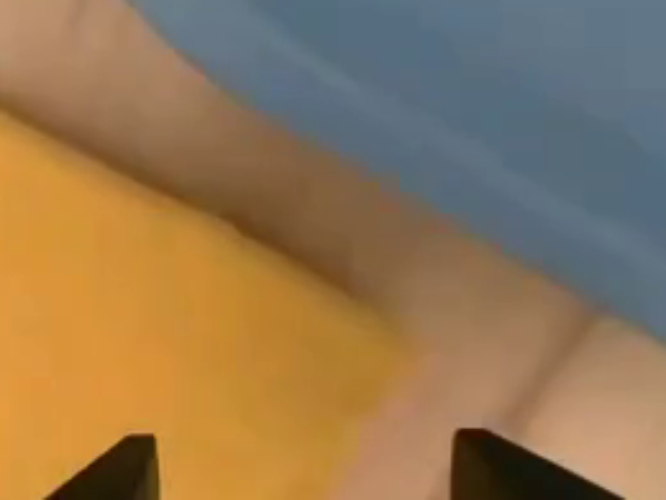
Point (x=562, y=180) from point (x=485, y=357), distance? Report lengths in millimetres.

33

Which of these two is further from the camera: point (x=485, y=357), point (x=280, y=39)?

point (x=485, y=357)

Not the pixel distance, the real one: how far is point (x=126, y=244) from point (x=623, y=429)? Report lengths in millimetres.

85

